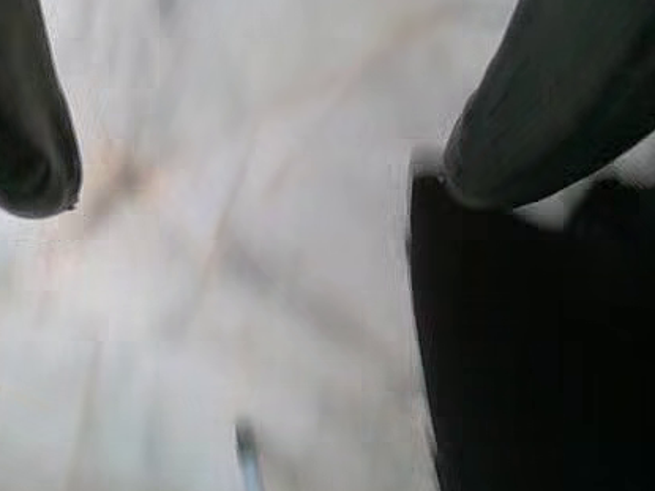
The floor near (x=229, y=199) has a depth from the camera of 76.4 cm.
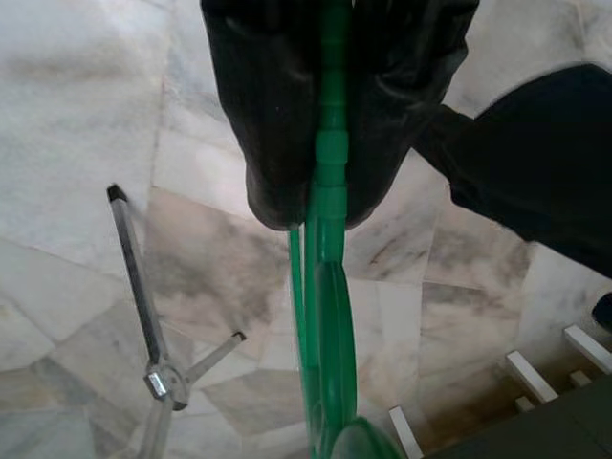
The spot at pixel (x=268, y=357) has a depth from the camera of 96.0 cm.
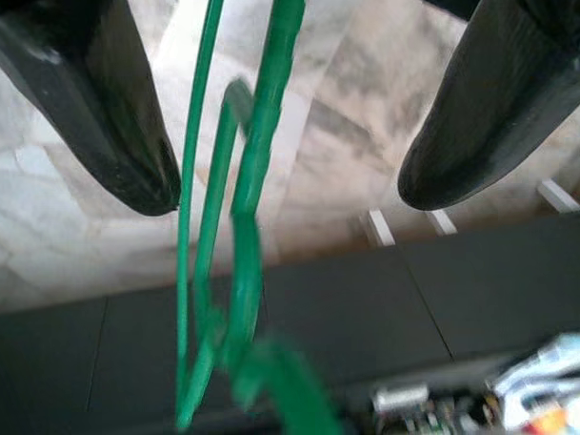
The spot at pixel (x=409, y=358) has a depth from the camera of 79.9 cm.
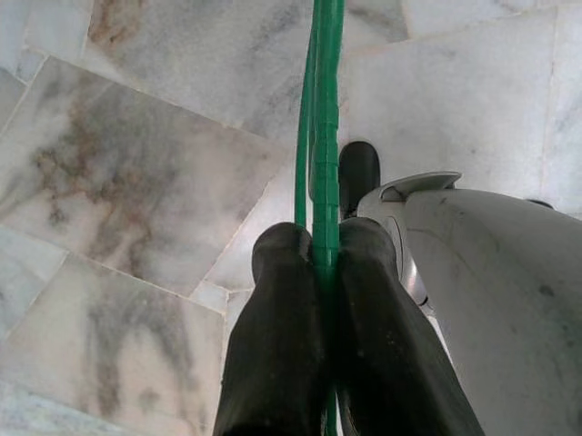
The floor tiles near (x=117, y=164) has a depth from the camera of 63.7 cm.
